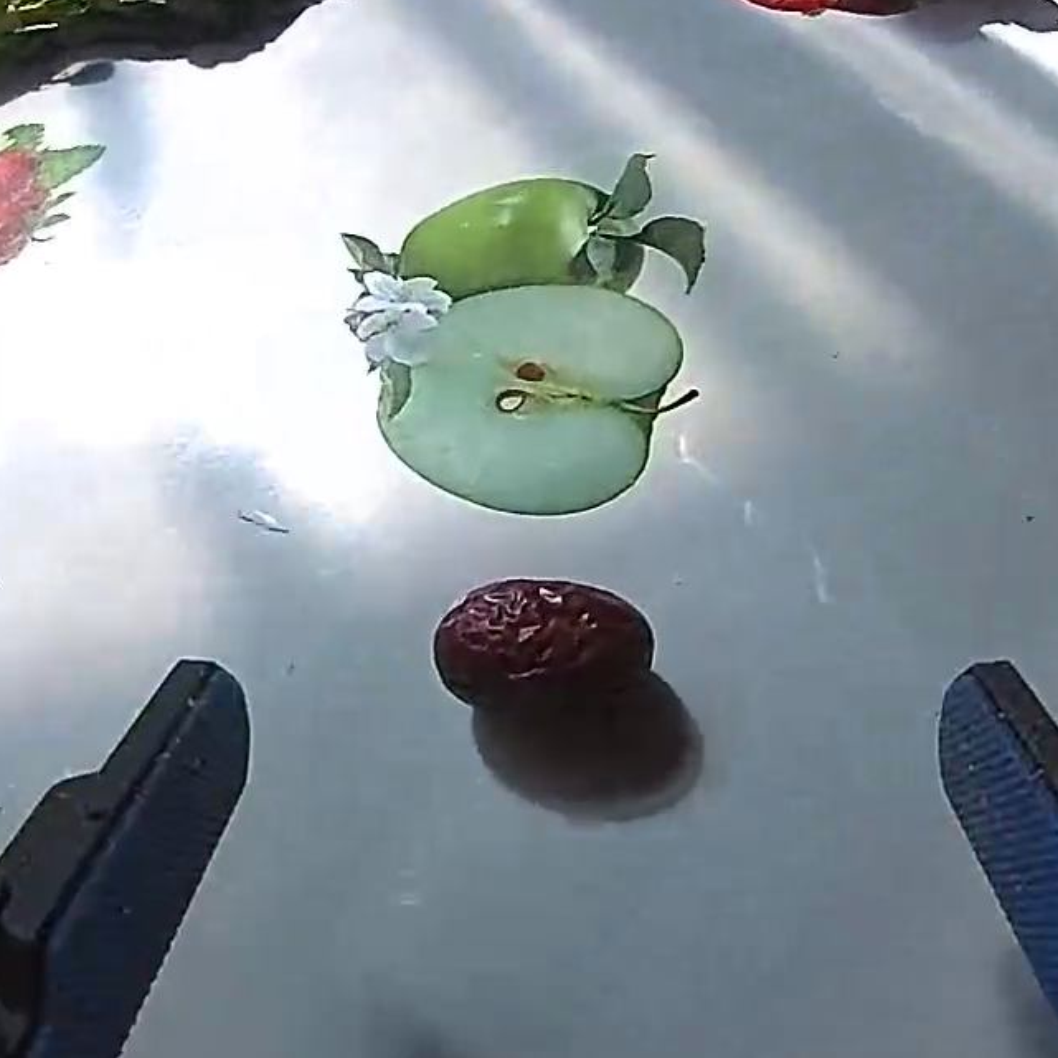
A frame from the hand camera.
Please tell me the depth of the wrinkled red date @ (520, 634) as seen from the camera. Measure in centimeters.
It's about 14.5 cm away.
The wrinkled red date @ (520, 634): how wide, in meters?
I'd say 0.018 m.
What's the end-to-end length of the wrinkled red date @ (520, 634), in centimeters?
Around 3.2 cm long.
